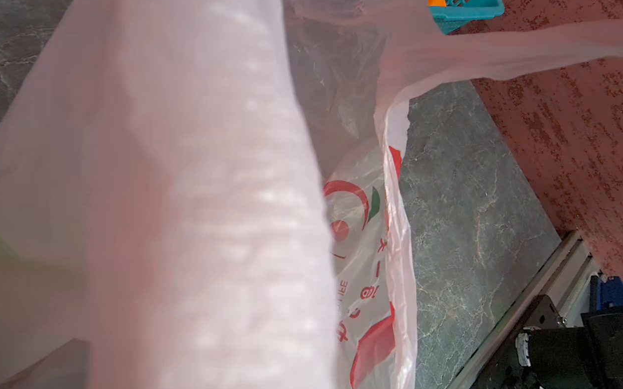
The spot at <517, 370> sits 403 millimetres from the camera.
The spot at <587, 169> sits 602 millimetres from the camera.
The spot at <582, 368> sits 340 millimetres from the camera.
The spot at <21, 63> sits 230 millimetres from the camera.
The spot at <511, 355> sits 405 millimetres from the camera.
